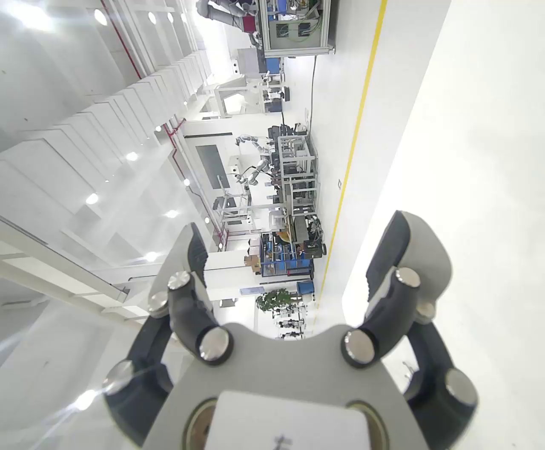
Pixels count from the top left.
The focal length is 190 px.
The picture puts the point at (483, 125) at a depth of 0.7 feet.
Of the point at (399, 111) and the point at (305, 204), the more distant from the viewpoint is the point at (305, 204).
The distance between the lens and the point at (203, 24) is 18.6 feet.
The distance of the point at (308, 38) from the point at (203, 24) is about 17.8 feet.
